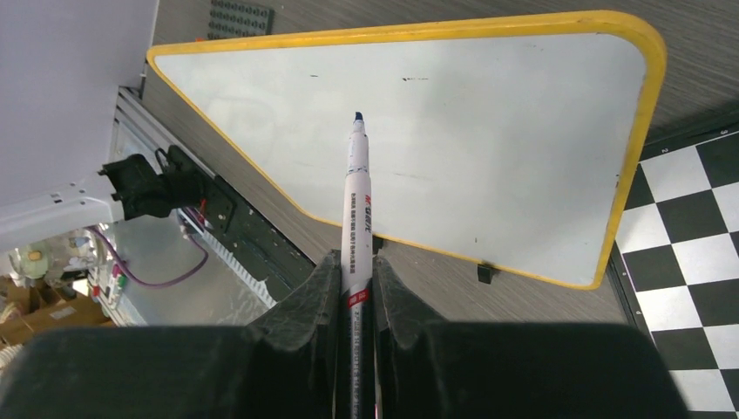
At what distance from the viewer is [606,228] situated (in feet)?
0.793

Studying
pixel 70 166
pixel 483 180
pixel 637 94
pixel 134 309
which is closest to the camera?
pixel 637 94

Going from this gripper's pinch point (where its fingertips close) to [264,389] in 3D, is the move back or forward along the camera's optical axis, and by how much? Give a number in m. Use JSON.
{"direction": "back", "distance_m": 0.105}

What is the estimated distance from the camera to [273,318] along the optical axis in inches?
3.24

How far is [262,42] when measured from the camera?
22.2 centimetres

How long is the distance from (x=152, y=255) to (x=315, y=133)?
68.8cm

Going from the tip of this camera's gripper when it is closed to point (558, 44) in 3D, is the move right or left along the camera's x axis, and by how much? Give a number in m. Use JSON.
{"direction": "right", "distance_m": 0.078}

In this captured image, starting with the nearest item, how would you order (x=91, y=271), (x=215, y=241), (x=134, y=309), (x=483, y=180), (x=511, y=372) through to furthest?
(x=511, y=372), (x=483, y=180), (x=215, y=241), (x=134, y=309), (x=91, y=271)

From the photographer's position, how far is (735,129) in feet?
0.900

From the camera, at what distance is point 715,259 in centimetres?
29.2

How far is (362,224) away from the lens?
0.414ft

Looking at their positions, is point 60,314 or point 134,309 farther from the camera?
point 60,314

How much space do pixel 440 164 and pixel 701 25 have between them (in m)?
0.237

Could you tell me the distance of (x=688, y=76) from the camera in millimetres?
298

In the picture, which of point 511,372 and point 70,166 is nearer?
point 511,372

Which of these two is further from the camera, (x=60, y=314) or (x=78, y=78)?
(x=60, y=314)

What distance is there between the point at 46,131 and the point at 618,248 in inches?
37.18

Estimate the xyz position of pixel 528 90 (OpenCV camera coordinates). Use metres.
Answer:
(0.075, -0.057, 0.171)

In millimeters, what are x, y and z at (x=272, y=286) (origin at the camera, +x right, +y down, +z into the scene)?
(-150, 117, 612)

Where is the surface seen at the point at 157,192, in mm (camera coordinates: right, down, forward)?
(-314, -33, 567)

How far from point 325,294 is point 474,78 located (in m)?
0.133

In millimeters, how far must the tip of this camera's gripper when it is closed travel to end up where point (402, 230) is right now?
273

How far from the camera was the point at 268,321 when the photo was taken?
81 millimetres

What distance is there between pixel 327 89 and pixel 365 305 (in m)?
0.168

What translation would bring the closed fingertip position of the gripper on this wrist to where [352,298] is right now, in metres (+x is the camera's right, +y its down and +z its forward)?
(-0.001, 0.007, -0.037)

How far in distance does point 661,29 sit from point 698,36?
2.5cm

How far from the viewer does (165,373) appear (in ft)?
0.103
